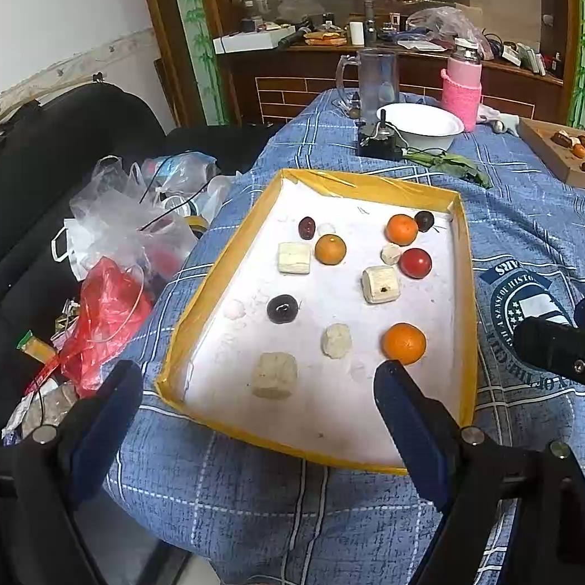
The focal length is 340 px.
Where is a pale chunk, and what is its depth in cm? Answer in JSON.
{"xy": [273, 376], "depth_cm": 24.7}
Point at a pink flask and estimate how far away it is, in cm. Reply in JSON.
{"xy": [462, 87], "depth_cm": 47.2}
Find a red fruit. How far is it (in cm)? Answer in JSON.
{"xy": [415, 261], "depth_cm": 30.7}
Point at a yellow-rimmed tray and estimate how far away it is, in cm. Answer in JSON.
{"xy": [465, 276], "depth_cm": 28.1}
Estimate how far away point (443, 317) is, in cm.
28.1
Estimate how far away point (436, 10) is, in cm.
71.6
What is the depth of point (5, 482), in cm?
5.2
